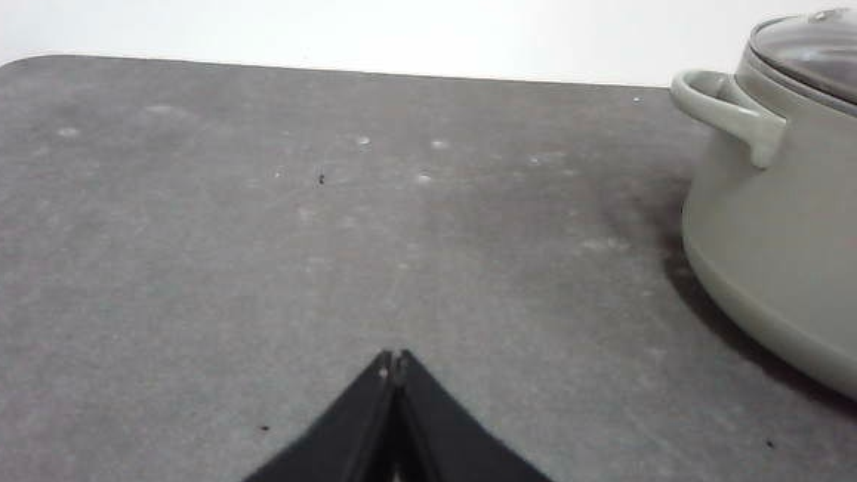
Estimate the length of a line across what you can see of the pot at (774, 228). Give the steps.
Actual span: about 16.9 cm
Edge pixels: (763, 21), (763, 345)
Span in pixels = 345 - 21 = 324 px
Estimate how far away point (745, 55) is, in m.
0.340
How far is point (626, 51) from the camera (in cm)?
73.5
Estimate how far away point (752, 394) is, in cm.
32.4
